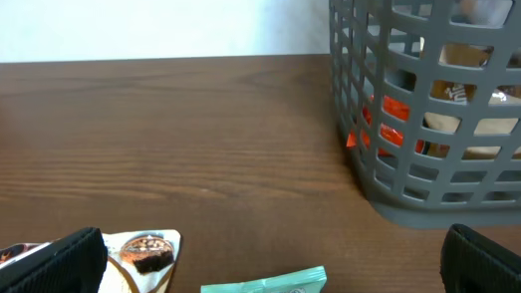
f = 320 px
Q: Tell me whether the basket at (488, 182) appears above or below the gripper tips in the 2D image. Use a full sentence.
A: In the 2D image, the basket at (488, 182) is above the gripper tips.
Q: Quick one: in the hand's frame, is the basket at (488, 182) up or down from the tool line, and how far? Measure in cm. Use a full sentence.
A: The gripper's vertical error to the basket at (488, 182), expressed in its own frame, is 6 centimetres down.
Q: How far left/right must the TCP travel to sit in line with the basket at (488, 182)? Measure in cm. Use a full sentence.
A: Centering the tool tip on the basket at (488, 182) calls for a sideways translation of 17 centimetres right.
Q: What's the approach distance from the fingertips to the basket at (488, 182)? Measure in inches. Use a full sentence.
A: The basket at (488, 182) lies ahead of the gripper tips, along the gripper axis, by 5 inches.
